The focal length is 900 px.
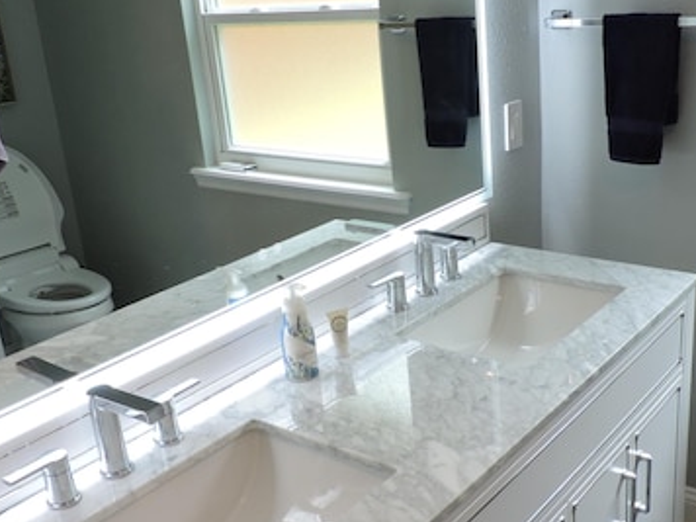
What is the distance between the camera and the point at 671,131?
2.22 m

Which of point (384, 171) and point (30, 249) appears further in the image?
point (384, 171)

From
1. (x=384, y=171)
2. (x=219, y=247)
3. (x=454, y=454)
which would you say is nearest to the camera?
(x=454, y=454)

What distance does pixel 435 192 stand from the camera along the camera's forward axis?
84.7 inches

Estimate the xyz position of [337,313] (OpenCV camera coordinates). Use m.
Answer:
(-0.02, 0.10, 1.74)

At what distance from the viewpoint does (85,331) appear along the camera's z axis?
148 centimetres

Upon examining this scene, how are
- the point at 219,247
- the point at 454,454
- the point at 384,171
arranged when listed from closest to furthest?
the point at 454,454 → the point at 219,247 → the point at 384,171

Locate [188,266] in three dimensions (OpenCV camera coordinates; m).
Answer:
(-0.28, 0.01, 1.61)

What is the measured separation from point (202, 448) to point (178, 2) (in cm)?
75

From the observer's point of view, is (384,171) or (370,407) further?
(384,171)

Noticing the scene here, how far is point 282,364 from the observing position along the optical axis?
1.71 m

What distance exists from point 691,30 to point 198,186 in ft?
4.20

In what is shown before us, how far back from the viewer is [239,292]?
1697 millimetres

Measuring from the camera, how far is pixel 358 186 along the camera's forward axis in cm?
194

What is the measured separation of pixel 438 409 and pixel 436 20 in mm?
990

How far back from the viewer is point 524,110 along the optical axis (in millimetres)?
2395

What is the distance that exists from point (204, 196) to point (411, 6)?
71cm

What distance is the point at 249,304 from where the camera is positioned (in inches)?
67.4

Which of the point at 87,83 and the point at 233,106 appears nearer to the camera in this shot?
the point at 87,83

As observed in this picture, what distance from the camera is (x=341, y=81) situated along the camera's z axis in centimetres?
187

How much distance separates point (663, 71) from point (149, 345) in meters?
1.38

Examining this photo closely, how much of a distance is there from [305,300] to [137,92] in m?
0.54

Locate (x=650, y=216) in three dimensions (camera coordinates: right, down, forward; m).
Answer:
(0.80, -0.12, 2.33)
